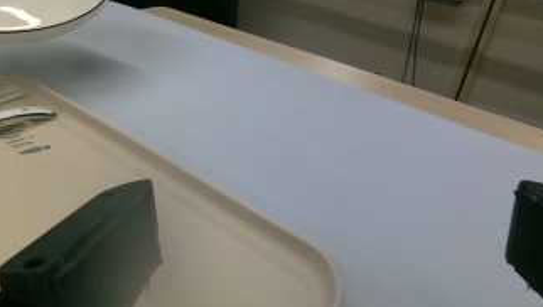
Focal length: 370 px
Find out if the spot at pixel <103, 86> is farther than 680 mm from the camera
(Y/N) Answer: N
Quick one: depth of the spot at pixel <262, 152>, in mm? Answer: 301
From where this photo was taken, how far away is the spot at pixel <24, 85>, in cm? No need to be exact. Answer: 36
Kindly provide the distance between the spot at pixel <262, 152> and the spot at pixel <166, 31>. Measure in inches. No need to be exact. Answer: 13
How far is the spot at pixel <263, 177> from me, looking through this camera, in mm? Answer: 276
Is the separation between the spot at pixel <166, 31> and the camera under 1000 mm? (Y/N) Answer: Y
